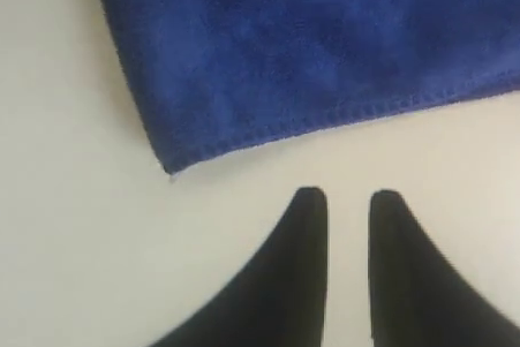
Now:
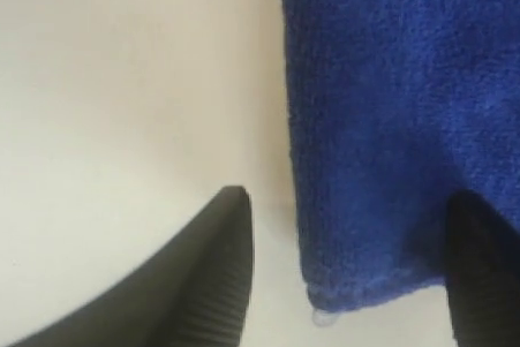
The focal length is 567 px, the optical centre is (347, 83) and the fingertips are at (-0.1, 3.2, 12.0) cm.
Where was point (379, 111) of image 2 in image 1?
[177, 46]
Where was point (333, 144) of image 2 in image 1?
[151, 69]
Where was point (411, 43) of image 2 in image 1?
[186, 2]
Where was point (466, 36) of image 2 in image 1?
out of view
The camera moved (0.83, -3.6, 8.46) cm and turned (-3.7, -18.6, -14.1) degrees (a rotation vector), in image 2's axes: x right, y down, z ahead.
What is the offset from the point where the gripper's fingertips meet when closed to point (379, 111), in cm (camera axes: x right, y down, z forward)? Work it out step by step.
Same point in image 1: (177, 46)
Lens distortion: small
Corrected for the turn = (177, 46) rotated by (3.7, 18.6, 14.1) degrees = (382, -6)
Shift in y = -6 - 111 = -117 px
Pixels from centre = -6 - 83 = -89 px
Depth = (focal length · move down - pixels from centre · move ahead) / shift = (567 · (-3.6) - (-89) · 8.46) / (-117) = (-2041.2 - (-752.94)) / (-117) = -1288.26 / (-117) = 11.0 cm
Right of the camera = (x - centre x) · depth / focal length = (379 - 347) · 11.0 / 567 = 0.6 cm
Down from the camera = (y - centre y) · depth / focal length = (111 - 83) · 11.0 / 567 = 0.5 cm
From the fingertips = (right, down, depth) - fingertips = (0.6, 0.5, 11.0) - (-0.1, 3.2, 12.0) = (0.7, -2.7, -1.0) cm
Would the fingertips close on that exact spot? no
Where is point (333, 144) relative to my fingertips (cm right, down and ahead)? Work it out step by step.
Same point in image 1: (151, 69)
Lens distortion: small
Corrected for the turn = (151, 69) rotated by (3.7, 18.6, 14.1) degrees = (353, 11)
Shift in y = 11 - 144 = -133 px
Pixels from centre = 11 - 83 = -72 px
Depth = (focal length · move down - pixels from centre · move ahead) / shift = (567 · (-3.6) - (-72) · 8.46) / (-133) = (-2041.2 - (-609.12)) / (-133) = -1432.08 / (-133) = 10.8 cm
Right of the camera = (x - centre x) · depth / focal length = (333 - 347) · 10.8 / 567 = -0.3 cm
Down from the camera = (y - centre y) · depth / focal length = (144 - 83) · 10.8 / 567 = 1.2 cm
From the fingertips = (right, down, depth) - fingertips = (-0.3, 1.2, 10.8) - (-0.1, 3.2, 12.0) = (-0.2, -2.0, -1.2) cm
Would the fingertips close on that exact spot? no
